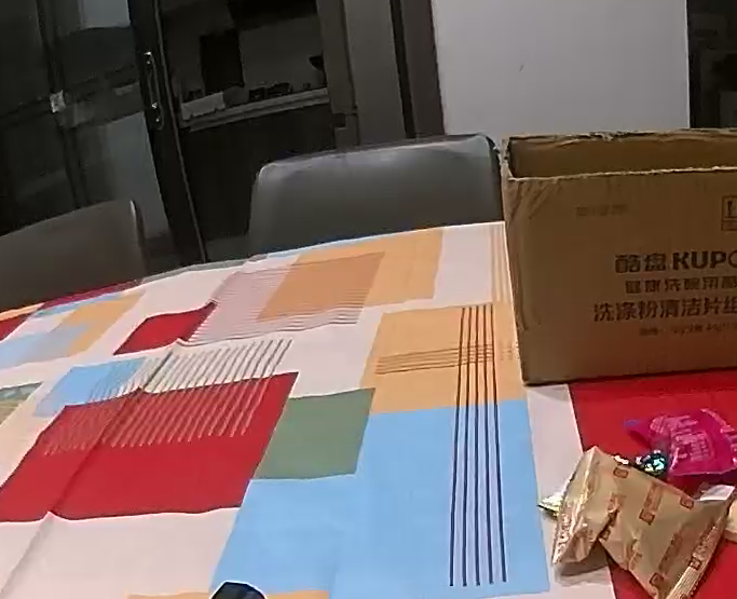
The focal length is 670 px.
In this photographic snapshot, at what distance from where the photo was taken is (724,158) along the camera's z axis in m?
0.49

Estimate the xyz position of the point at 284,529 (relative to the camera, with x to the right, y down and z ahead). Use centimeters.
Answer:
(-5.3, 13.0, 36.9)

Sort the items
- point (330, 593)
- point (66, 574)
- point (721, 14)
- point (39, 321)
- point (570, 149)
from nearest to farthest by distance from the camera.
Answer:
point (330, 593) → point (66, 574) → point (570, 149) → point (39, 321) → point (721, 14)

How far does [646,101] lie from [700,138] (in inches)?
42.45

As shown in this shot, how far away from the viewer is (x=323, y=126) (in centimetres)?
353.1

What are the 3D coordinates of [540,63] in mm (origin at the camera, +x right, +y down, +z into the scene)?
(369, -560, 1448)

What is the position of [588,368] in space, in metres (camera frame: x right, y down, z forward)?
(0.152, 0.047, 0.439)

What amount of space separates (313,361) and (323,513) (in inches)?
8.02

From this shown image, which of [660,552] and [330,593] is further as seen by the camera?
[330,593]

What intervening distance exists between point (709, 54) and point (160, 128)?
10.254ft

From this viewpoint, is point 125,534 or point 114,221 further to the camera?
point 114,221

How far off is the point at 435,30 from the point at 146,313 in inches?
39.64

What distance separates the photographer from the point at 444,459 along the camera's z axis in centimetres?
40.0

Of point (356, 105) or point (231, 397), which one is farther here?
point (356, 105)

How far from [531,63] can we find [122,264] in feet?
3.29

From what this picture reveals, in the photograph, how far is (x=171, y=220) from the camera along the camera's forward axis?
1841 mm

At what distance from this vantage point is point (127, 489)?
44.4 cm

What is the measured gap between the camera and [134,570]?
1.182ft

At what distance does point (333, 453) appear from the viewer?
43.0 cm

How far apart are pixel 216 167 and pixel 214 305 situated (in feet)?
10.21

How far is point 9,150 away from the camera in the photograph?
1.84 metres

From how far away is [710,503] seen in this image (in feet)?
0.90

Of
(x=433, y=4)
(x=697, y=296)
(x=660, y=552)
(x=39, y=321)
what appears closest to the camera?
(x=660, y=552)
